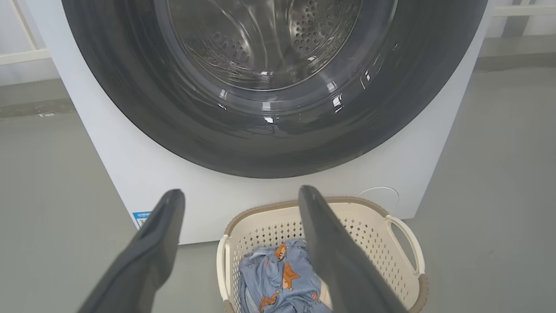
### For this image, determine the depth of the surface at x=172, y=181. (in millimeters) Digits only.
475

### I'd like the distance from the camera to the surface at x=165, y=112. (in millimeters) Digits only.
375

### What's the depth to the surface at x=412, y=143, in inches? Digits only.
20.0

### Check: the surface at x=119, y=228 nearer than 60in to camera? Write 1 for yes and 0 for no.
1

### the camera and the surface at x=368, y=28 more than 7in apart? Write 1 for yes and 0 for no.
1

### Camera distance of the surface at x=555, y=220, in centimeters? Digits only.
65.2

